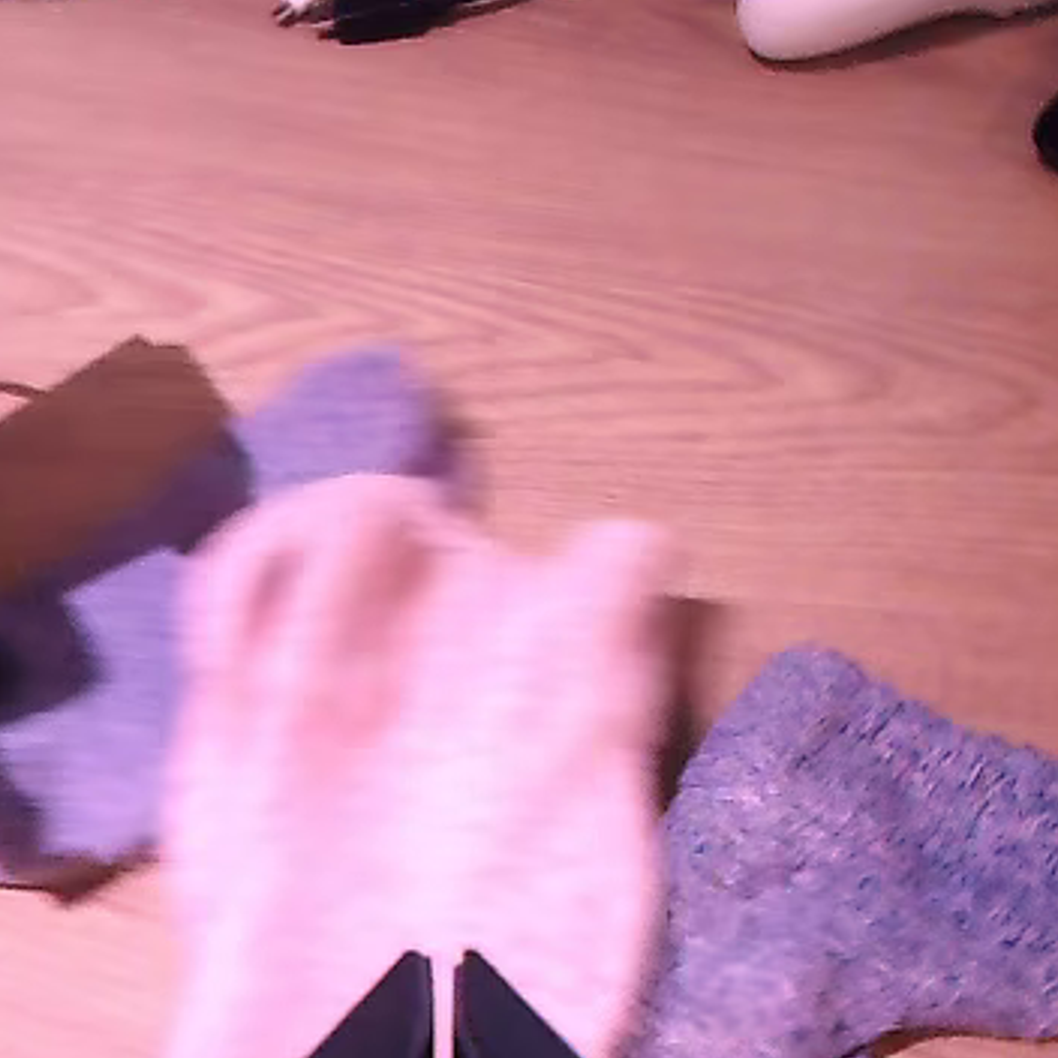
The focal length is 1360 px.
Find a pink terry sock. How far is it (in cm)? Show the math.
Location: (401, 761)
Edge pixels: (187, 942), (647, 955)
Size in pixels = sqrt((647 - 187)**2 + (955 - 942)**2) = 460 px
True size ~ 10.6 cm
Depth = focal length * true size / size in pixels = 1360 * 10.6 / 460 = 31.3 cm
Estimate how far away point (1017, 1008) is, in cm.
28.0
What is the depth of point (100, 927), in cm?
33.1
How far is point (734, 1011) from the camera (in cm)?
26.6
